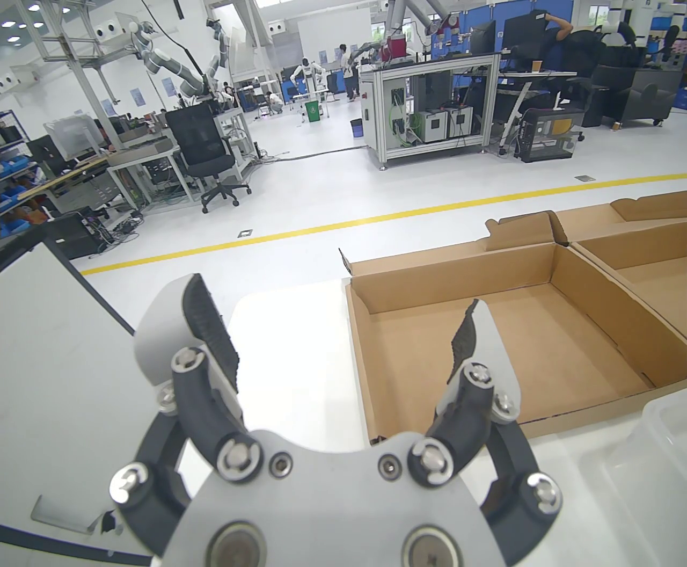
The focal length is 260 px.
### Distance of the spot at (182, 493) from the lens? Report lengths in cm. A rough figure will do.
roughly 7 cm

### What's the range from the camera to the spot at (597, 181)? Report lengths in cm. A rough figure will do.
roughly 199 cm

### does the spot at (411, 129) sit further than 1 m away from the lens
yes

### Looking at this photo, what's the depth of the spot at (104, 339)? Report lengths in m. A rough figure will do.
roughly 0.47 m

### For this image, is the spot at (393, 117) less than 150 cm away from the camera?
no

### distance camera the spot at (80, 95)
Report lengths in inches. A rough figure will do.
roughly 121 in

